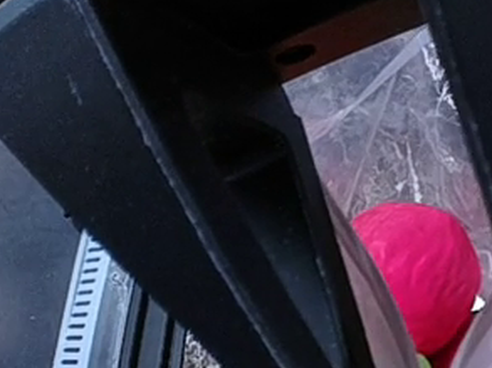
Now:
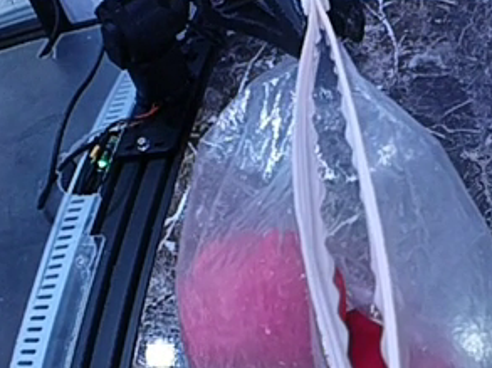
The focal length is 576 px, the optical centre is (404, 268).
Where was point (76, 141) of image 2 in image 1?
hidden
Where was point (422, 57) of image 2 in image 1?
hidden
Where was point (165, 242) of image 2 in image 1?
hidden
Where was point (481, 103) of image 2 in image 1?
out of view
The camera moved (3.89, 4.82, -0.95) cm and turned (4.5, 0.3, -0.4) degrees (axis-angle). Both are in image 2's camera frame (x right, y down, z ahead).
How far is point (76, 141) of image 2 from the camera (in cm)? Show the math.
Same point in image 1: hidden, so can't triangulate
Estimated depth ≈ 56.5 cm
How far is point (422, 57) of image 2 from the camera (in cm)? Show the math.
Same point in image 1: hidden, so can't triangulate
Estimated depth ≈ 59.2 cm
